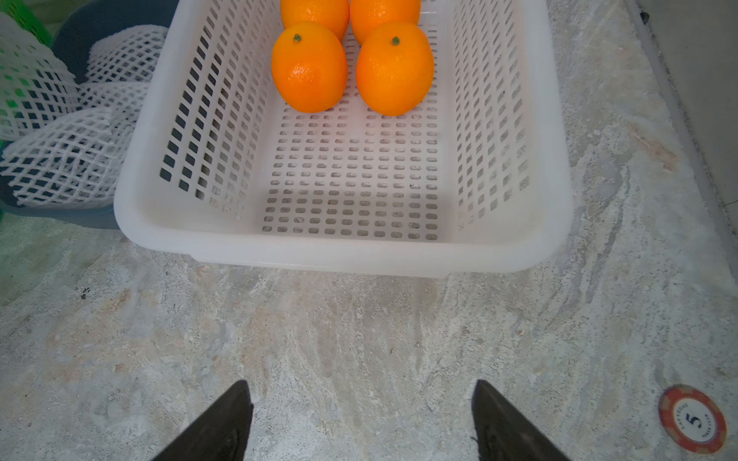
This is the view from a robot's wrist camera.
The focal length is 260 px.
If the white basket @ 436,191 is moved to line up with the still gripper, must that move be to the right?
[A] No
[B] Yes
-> A
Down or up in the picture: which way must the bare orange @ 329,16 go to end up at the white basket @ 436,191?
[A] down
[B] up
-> A
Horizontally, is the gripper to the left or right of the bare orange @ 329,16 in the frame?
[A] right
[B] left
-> A
